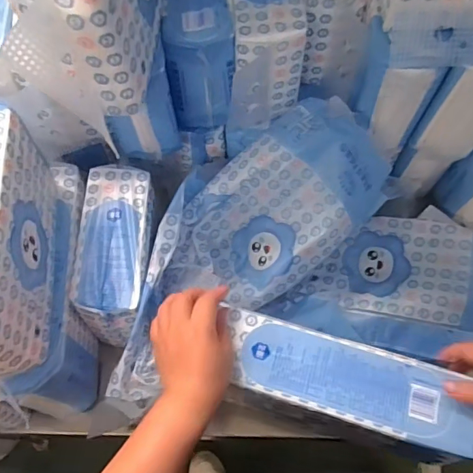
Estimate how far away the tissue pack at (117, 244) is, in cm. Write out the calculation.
Edge pixels: (126, 166), (99, 340)
True span ≈ 25.5 cm
Apparent span = sqrt((126 - 99)^2 + (340 - 166)^2) = 176 px
Focal length ≈ 460 px
Depth = focal length * true span / apparent span = 460 * 25.5 / 176 = 66.6 cm
